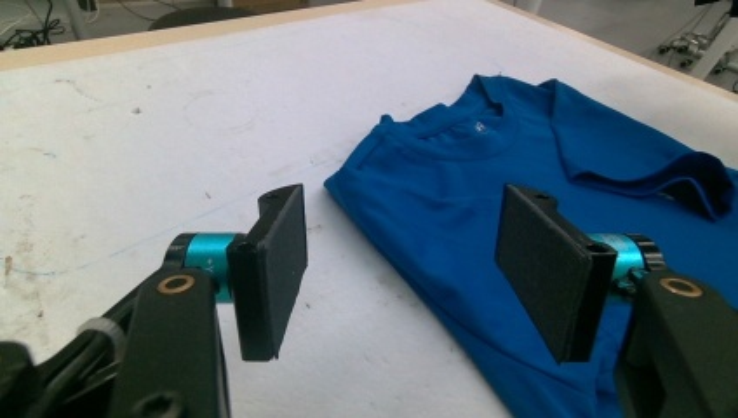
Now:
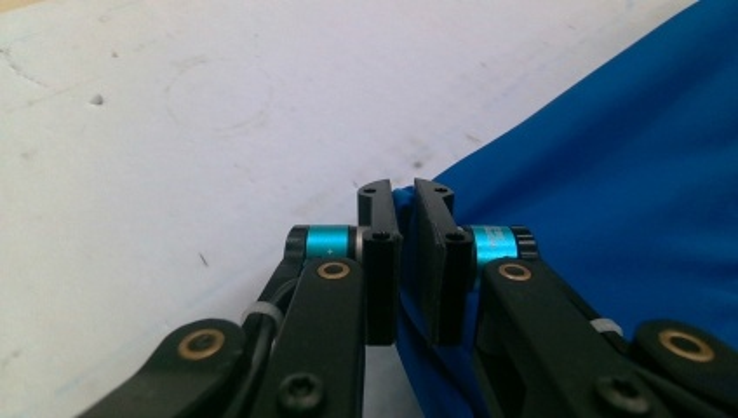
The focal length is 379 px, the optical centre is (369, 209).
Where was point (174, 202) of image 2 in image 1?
[189, 166]
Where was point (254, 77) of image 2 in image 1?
[246, 103]
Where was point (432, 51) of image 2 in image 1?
[368, 95]
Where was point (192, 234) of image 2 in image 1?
[200, 182]
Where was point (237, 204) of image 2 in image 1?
[231, 168]
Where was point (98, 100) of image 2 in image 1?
[136, 110]
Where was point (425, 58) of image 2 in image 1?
[363, 98]
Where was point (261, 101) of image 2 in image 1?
[250, 116]
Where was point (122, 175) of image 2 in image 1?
[153, 150]
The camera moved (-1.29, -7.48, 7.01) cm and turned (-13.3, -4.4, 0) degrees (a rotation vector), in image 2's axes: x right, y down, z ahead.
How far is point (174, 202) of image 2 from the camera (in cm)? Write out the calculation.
Same point in image 1: (189, 166)
Lens distortion: small
Corrected for the turn = (189, 166) rotated by (13.3, 4.4, 0) degrees = (215, 76)
Shift in y = 76 − 202 = -126 px
Pixels from centre = 76 − 209 = -133 px
Depth = (focal length × move down − pixels from centre × move ahead) ÷ shift = (379 × (-7.48) − (-133) × 7.01) ÷ (-126) = (-2834.92 − (-932.33)) ÷ (-126) = -1902.59 ÷ (-126) = 15.1 cm
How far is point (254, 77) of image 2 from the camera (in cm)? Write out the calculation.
Same point in image 1: (246, 103)
Lens distortion: small
Corrected for the turn = (246, 103) rotated by (13.3, 4.4, 0) degrees = (267, 3)
Shift in y = 3 − 77 = -74 px
Pixels from centre = 3 − 209 = -206 px
Depth = (focal length × move down − pixels from centre × move ahead) ÷ shift = (379 × (-7.48) − (-206) × 7.01) ÷ (-74) = (-2834.92 − (-1444.06)) ÷ (-74) = -1390.86 ÷ (-74) = 18.8 cm
